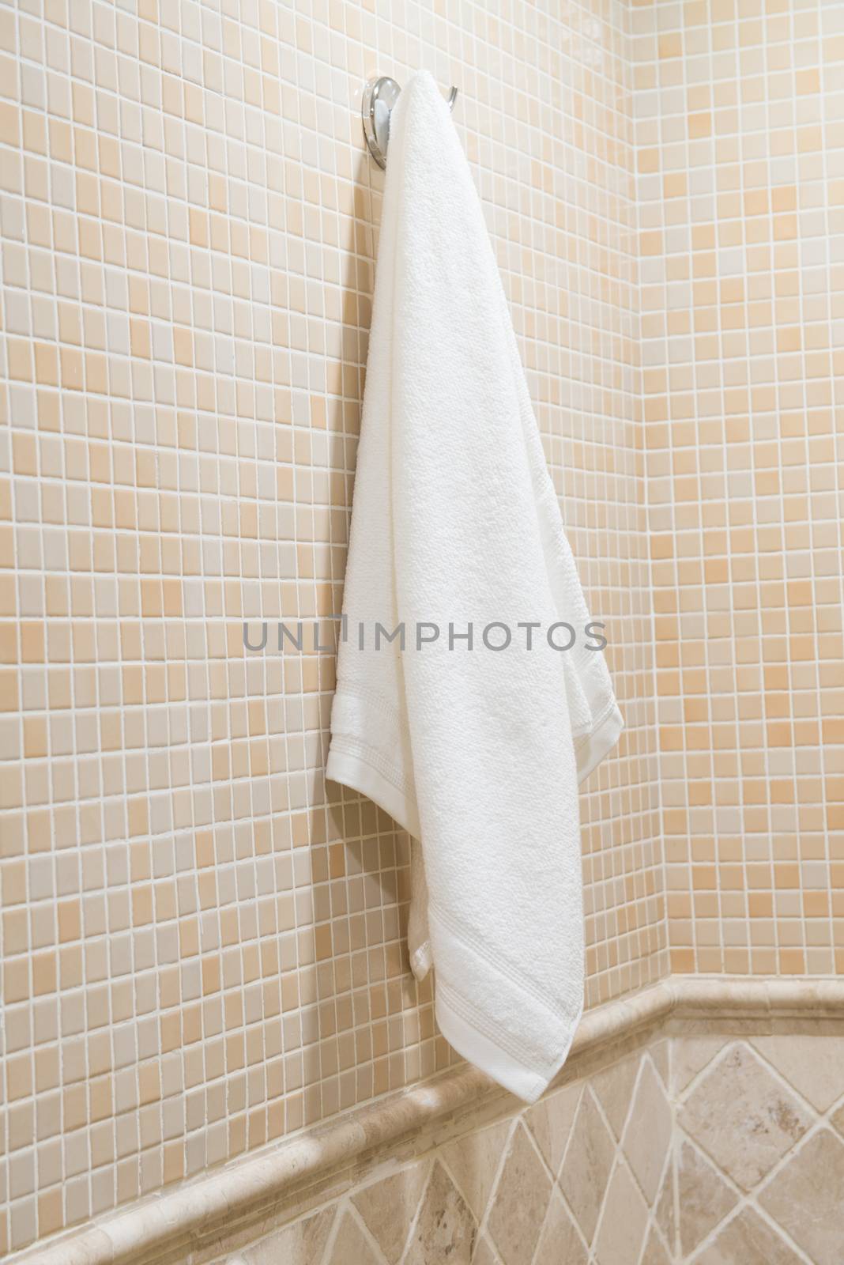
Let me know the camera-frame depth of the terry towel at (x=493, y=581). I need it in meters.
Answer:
Around 1.101 m.
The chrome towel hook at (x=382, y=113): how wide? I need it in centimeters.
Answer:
Close to 5.7 cm.
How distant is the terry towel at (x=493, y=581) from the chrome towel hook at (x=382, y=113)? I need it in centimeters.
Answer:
approx 31.2 cm
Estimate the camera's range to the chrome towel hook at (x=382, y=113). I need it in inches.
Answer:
It's roughly 46.0 in from the lens.
